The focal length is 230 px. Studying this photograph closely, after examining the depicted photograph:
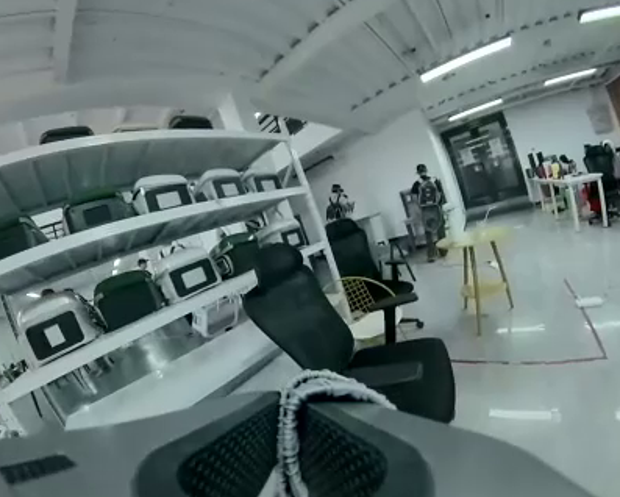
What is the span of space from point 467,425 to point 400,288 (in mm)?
1230

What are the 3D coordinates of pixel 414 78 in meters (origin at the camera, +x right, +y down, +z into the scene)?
(1.726, -2.792, 3.404)

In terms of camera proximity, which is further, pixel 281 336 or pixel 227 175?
pixel 227 175

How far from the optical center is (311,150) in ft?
16.145

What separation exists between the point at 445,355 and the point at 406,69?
3938mm

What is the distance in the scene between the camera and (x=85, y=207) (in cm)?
79.8

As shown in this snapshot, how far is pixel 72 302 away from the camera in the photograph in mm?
709

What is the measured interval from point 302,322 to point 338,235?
1.462 meters

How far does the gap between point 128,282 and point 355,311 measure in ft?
5.183

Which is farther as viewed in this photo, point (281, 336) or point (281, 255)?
point (281, 255)

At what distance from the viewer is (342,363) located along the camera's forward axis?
106.2cm

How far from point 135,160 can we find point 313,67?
8.069 ft

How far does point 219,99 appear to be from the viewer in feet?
6.961

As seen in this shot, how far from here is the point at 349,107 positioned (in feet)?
12.912

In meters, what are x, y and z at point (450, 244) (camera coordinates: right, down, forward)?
(1.079, -0.049, 1.712)

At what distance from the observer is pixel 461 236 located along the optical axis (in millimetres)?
1763

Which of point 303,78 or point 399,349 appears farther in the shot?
point 303,78

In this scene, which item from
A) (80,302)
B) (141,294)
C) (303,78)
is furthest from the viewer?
(303,78)

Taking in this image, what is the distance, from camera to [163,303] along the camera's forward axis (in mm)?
1064

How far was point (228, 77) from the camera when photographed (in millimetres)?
2156

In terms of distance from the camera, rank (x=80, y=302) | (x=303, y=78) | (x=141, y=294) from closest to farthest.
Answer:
(x=80, y=302)
(x=141, y=294)
(x=303, y=78)

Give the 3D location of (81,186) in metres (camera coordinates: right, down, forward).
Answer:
(-1.245, -0.387, 0.982)

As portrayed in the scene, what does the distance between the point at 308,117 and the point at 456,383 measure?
11.925 ft
